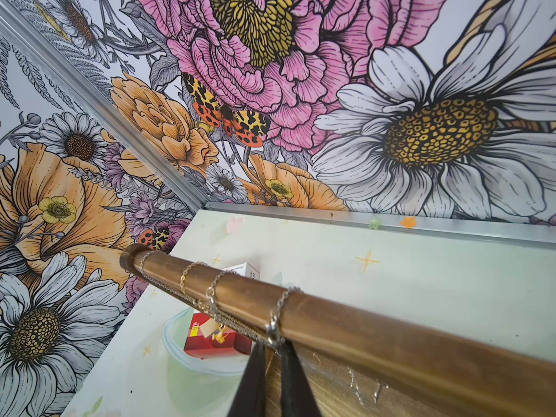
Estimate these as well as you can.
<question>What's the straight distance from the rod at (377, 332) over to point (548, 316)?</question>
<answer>About 28.8 cm</answer>
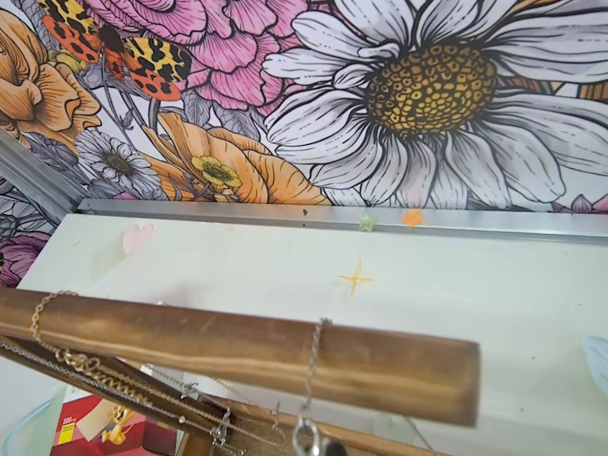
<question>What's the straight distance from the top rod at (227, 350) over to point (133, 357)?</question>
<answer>About 3.8 cm</answer>
